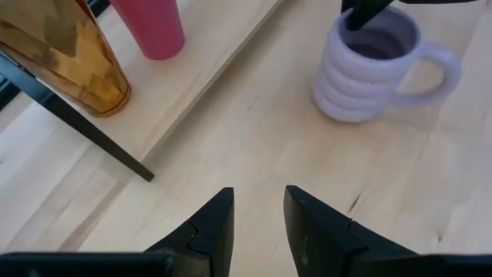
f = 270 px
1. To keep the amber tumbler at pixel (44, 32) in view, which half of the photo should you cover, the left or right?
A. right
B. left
A.
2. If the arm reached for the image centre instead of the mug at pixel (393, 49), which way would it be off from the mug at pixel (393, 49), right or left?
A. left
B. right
A.
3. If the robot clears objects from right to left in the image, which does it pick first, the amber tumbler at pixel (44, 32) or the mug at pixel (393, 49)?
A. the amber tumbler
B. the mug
B.
